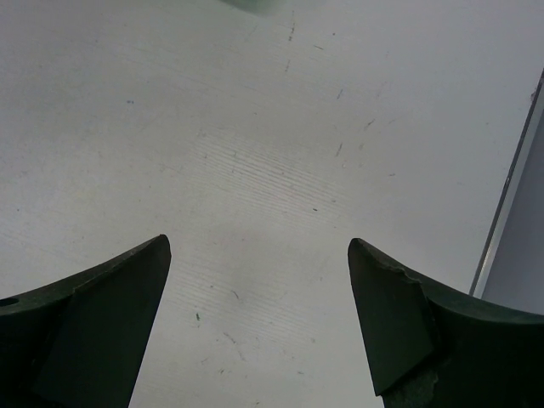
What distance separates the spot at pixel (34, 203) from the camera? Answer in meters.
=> It's roughly 0.339 m from the lens.
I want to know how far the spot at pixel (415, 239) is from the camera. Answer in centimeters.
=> 35.9 cm or so.
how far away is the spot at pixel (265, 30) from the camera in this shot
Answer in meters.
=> About 0.351 m from the camera.
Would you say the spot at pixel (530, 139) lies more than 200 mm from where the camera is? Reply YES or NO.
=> YES.
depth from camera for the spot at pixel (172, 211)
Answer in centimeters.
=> I'd say 34.6 cm.
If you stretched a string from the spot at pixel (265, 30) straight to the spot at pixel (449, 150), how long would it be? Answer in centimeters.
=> They're about 23.6 cm apart.
